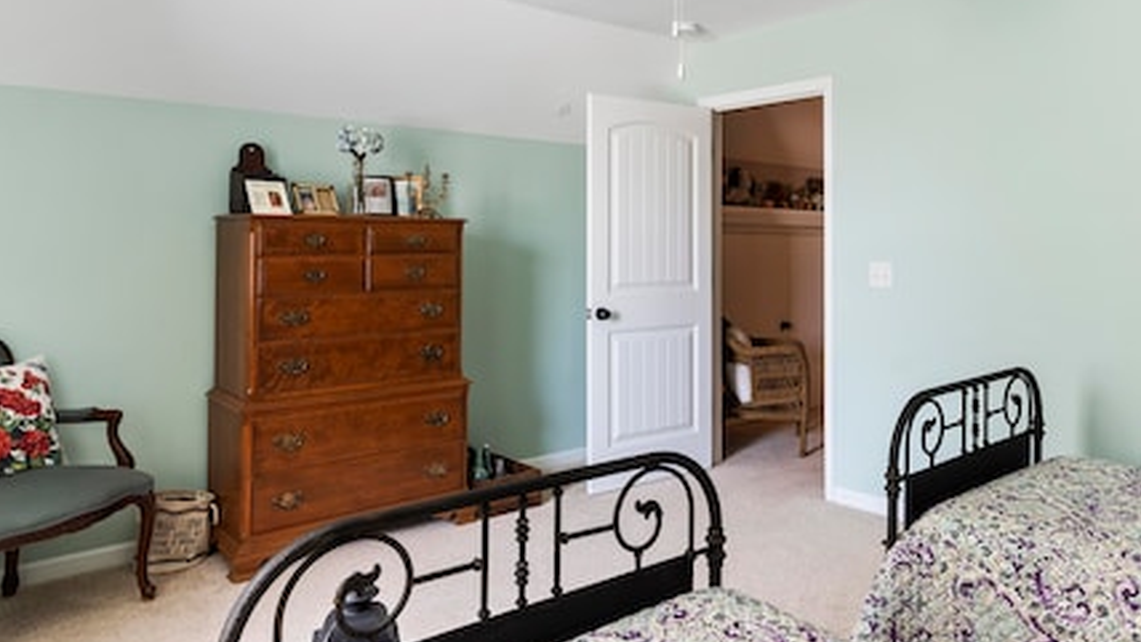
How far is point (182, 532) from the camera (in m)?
3.30
